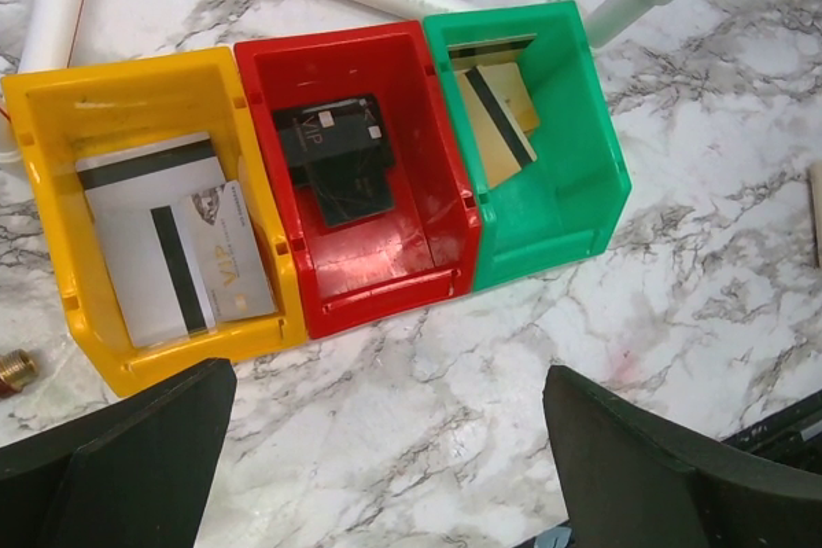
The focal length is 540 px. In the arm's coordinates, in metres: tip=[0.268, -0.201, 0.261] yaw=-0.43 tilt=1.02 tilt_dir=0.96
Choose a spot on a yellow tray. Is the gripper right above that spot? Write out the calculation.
Yellow tray: pixel (77, 113)
Where the gripper would land: (299, 376)
Error right in the picture ≈ -0.135 m
Error up in the picture ≈ 0.150 m
Picture right, in the arm's axes = (cos(yaw), sin(yaw)) = (cos(-0.43), sin(-0.43)) = (0.909, -0.417)
Picture up, in the arm's axes = (-sin(yaw), cos(yaw)) = (0.417, 0.909)
Move = error right × picture right + error up × picture up = -0.135 × (0.909, -0.417) + 0.150 × (0.417, 0.909) = (-0.060, 0.193) m
Goal = tip + move = (0.268, -0.201) + (-0.060, 0.193) = (0.208, -0.008) m
Distance to move = √((-0.060)² + 0.193²) = 0.202 m
Lined up (within 0.02 m)? 0.202 ≥ 0.02, so no
